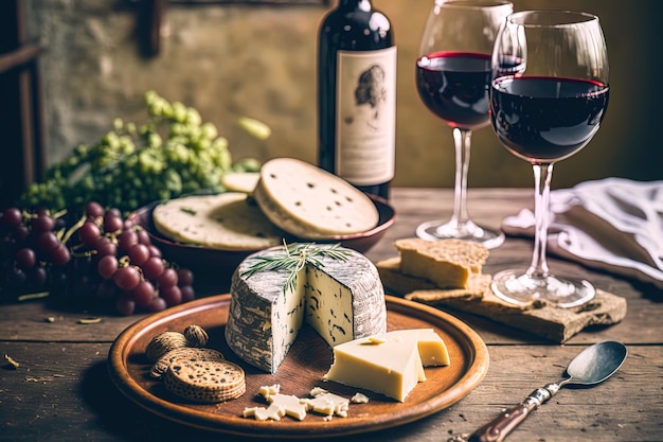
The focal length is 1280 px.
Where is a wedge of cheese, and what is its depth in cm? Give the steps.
Pixel: (388, 361)
Edges: (325, 374), (446, 351)
Size in the image = sqrt((446 - 325)^2 + (374 - 351)^2) = 123 px
Actual size: about 8.4 cm
Depth = focal length * actual size / size in the image = 1280 * 8.4 / 123 = 87.4 cm
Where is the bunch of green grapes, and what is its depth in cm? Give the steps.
Pixel: (144, 161)
Edges: (21, 197), (267, 129)
Size in the image = sqrt((267 - 21)^2 + (197 - 129)^2) = 255 px
Actual size: about 23.7 cm
Depth = focal length * actual size / size in the image = 1280 * 23.7 / 255 = 119.0 cm
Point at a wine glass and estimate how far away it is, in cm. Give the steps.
Pixel: (548, 123)
Edges: (539, 299), (552, 11)
Size in the image = sqrt((552 - 539)^2 + (299 - 11)^2) = 288 px
Actual size: about 22.0 cm
Depth = focal length * actual size / size in the image = 1280 * 22.0 / 288 = 97.8 cm
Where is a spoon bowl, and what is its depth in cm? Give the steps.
Pixel: (595, 364)
Edges: (558, 384), (625, 347)
Size in the image = sqrt((625 - 558)^2 + (384 - 347)^2) = 77 px
Actual size: about 5.5 cm
Depth = focal length * actual size / size in the image = 1280 * 5.5 / 77 = 91.4 cm
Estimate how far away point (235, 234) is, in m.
1.06
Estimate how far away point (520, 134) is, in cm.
98.6
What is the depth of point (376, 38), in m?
1.13
